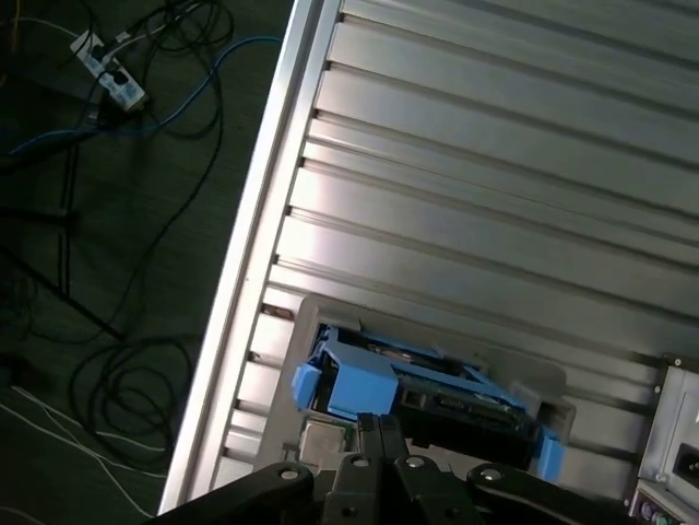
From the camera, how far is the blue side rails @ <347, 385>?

18.4 centimeters

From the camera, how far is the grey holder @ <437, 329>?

34.5 centimeters

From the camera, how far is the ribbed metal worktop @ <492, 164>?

34.4 centimeters

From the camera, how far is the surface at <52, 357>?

117.5 centimeters

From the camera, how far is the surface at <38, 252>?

114.8 centimeters

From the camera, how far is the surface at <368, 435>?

13.5 centimeters

